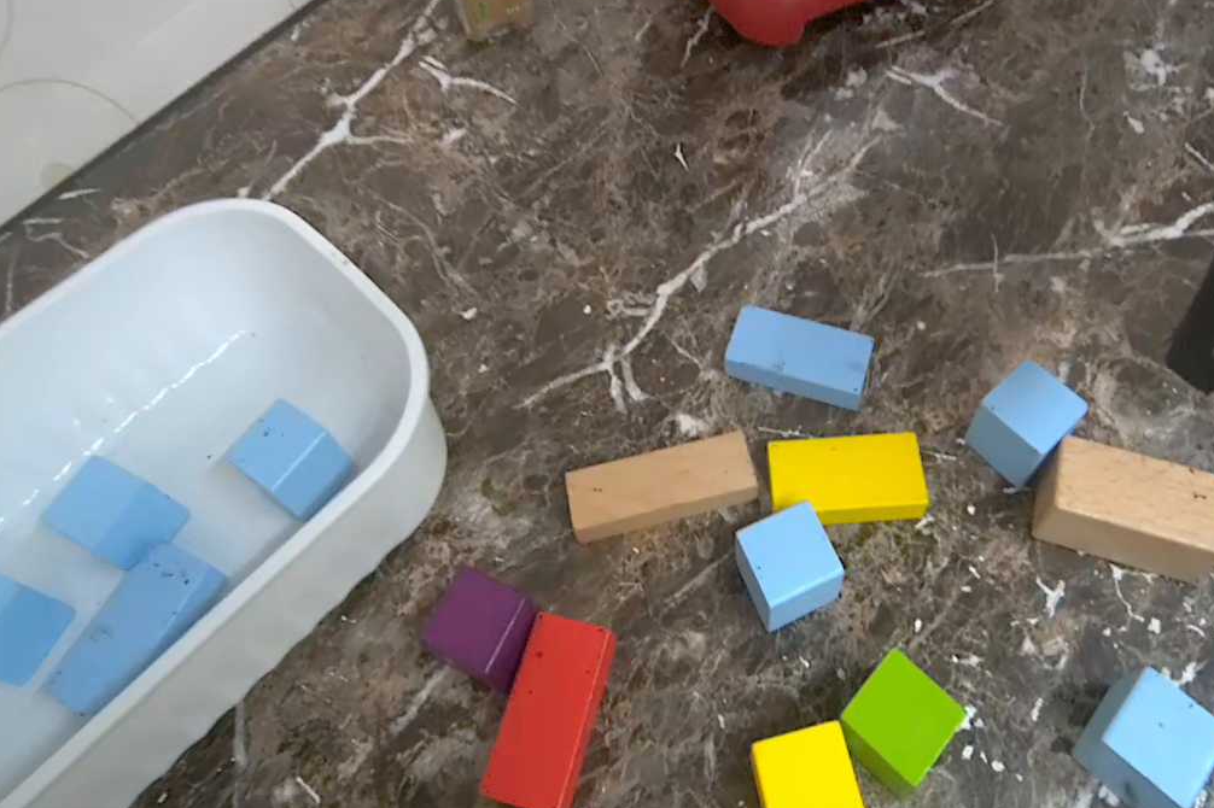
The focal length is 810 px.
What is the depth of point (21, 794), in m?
0.234
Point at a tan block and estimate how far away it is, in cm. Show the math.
Location: (1138, 510)
Edges: (1121, 565), (1149, 459)
Apparent span = √((1149 − 1121)² + (565 − 459)²) = 110 px
Real span ≈ 3.9 cm
Depth = focal length × real span / apparent span = 810 × 3.9 / 110 = 28.7 cm
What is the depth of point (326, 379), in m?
0.371
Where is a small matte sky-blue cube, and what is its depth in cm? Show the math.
Location: (1155, 742)
Edges: (1116, 793), (1192, 699)
Apparent span = √((1192 − 1116)² + (793 − 699)²) = 121 px
Real span ≈ 3.8 cm
Depth = focal length × real span / apparent span = 810 × 3.8 / 121 = 25.4 cm
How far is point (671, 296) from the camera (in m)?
0.387
